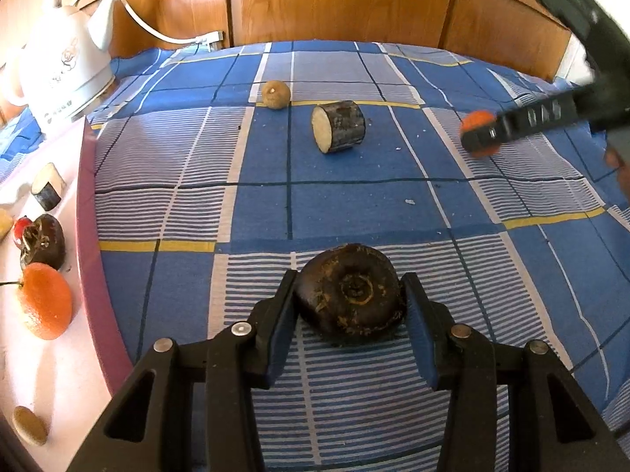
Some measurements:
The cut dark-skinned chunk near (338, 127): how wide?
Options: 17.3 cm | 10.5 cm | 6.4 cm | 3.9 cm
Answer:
3.9 cm
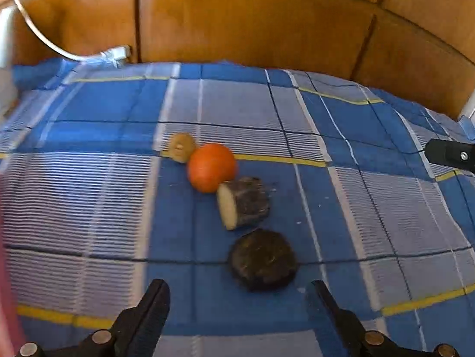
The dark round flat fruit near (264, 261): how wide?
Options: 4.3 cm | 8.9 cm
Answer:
4.3 cm
